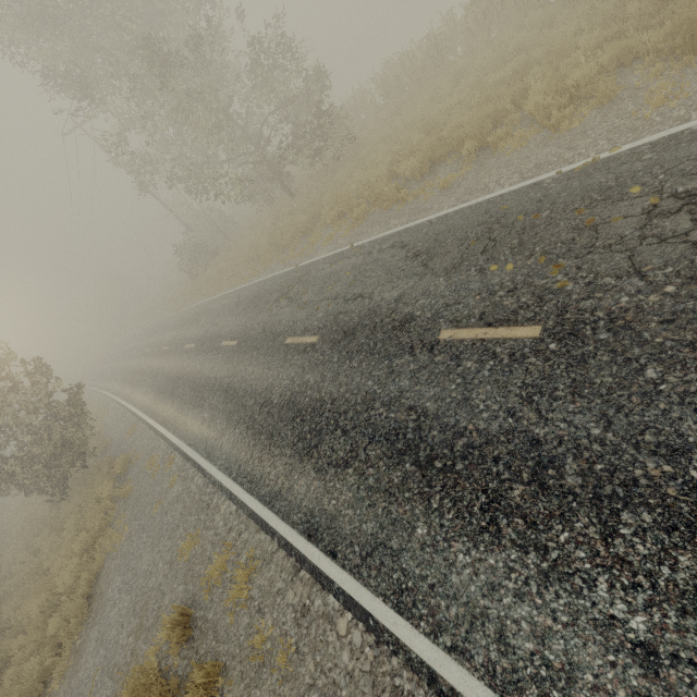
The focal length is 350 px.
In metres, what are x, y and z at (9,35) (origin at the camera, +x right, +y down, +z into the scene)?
(-13.67, -12.61, 14.04)

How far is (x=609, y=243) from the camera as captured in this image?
445cm

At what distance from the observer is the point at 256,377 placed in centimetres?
930

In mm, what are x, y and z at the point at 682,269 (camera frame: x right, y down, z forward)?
(3506, -829, 3660)

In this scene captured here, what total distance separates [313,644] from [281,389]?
15.5 ft

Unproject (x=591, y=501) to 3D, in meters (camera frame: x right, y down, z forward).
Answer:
(2.13, 1.34, 3.05)

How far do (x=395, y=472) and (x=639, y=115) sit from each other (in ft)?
23.3

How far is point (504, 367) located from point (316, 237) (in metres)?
10.9

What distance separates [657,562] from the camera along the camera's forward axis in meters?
2.59

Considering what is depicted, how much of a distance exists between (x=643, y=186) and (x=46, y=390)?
18108 millimetres

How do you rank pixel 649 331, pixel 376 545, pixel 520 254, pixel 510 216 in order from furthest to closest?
pixel 510 216, pixel 520 254, pixel 376 545, pixel 649 331

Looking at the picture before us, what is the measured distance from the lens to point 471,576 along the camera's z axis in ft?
11.0

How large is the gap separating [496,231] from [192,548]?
28.0 ft

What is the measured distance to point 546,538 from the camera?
10.3ft

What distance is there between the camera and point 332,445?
574cm

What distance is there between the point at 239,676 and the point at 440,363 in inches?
199

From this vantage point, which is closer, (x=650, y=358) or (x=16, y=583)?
(x=650, y=358)

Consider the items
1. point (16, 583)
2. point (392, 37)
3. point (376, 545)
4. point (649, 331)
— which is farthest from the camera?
point (392, 37)

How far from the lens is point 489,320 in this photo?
16.4 ft

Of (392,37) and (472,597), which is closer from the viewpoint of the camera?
(472,597)

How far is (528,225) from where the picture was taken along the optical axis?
572 centimetres

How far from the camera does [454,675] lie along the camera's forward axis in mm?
3049

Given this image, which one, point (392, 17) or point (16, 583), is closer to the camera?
point (16, 583)
